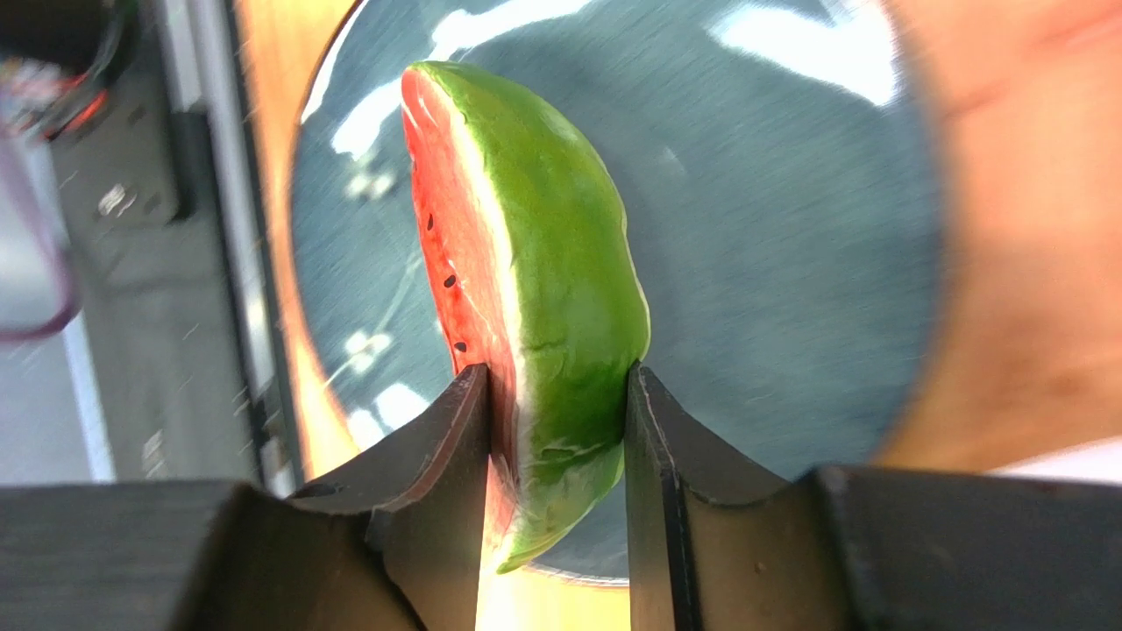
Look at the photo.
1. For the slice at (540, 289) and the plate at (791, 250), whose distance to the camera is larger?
I'd go with the plate.
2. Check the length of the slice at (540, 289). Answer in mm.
It's 112 millimetres long.
